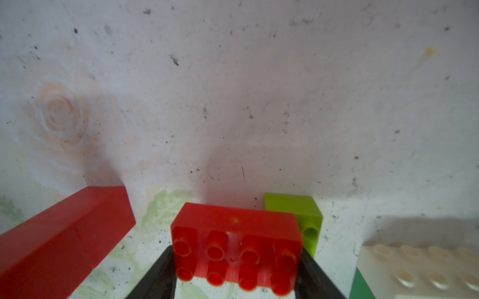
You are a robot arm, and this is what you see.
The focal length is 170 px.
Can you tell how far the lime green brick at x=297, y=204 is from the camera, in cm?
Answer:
9.6 centimeters.
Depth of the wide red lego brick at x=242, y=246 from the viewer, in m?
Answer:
0.079 meters.
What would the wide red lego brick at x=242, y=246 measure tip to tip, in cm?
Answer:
6.2 centimeters.
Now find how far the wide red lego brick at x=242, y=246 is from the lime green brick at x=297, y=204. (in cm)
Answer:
3.9 centimeters.
